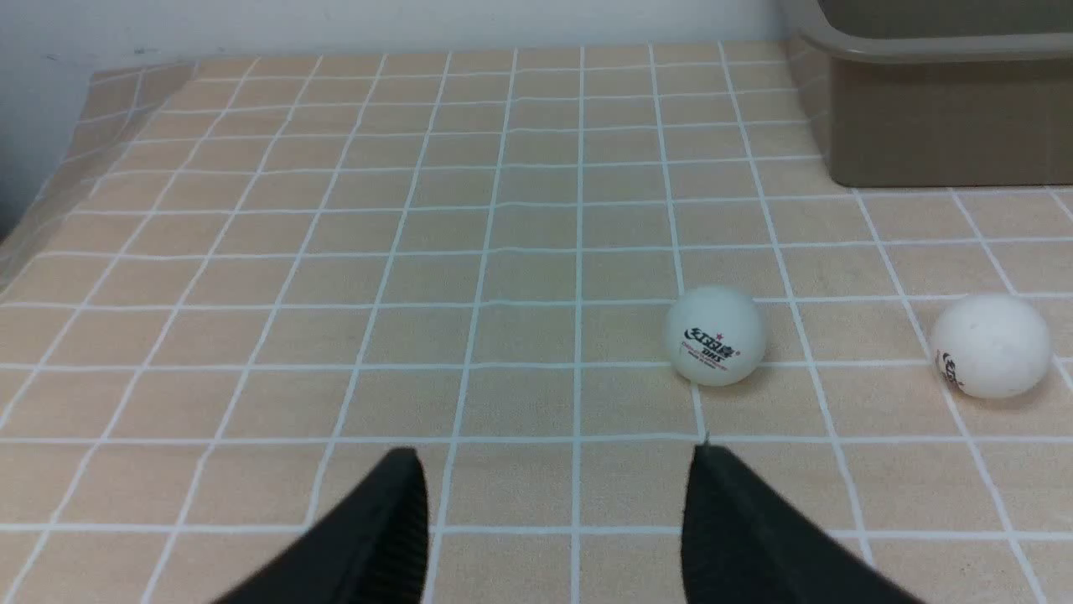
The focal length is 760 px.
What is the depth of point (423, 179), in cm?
42.4
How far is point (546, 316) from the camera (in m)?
0.329
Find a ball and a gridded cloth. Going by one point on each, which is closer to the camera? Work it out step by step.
Ball: at (713, 328), depth ≈ 28.9 cm
Gridded cloth: at (352, 254), depth ≈ 37.6 cm
Depths: 28.9 < 37.6
Closer to the camera: ball
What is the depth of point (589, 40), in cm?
55.1
